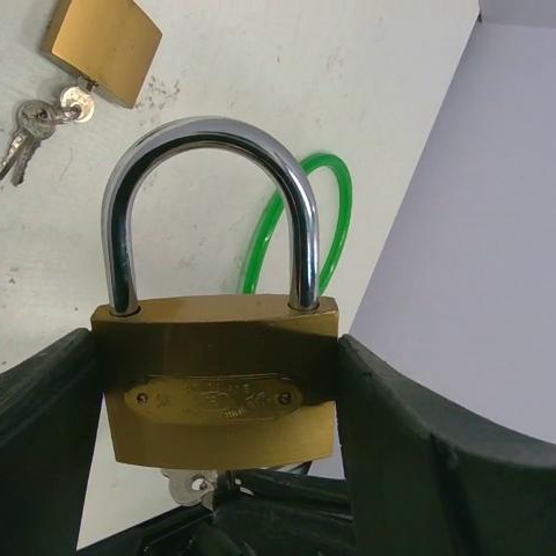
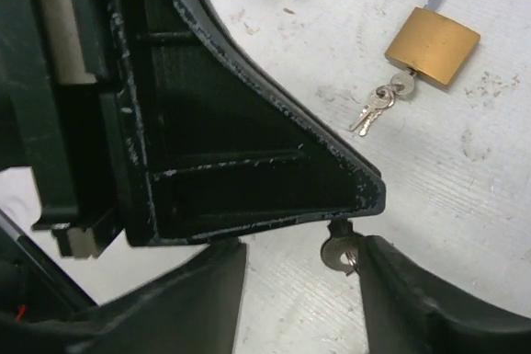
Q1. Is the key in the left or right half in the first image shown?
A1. Left

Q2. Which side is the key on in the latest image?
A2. Right

